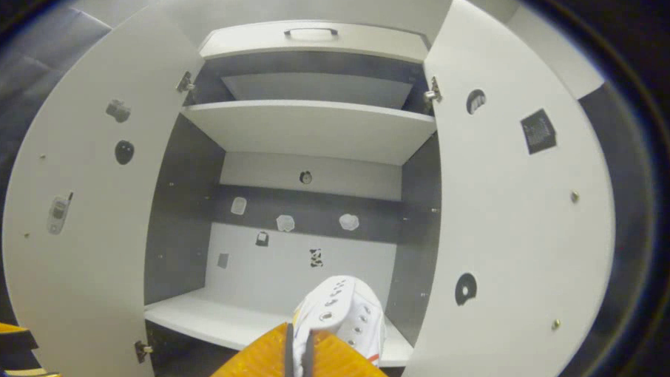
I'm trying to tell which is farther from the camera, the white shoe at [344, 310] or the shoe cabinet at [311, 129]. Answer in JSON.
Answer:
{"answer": "shoe cabinet"}
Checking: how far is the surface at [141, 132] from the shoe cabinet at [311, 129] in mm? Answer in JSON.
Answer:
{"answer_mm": 343}
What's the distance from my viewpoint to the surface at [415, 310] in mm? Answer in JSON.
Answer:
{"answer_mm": 342}
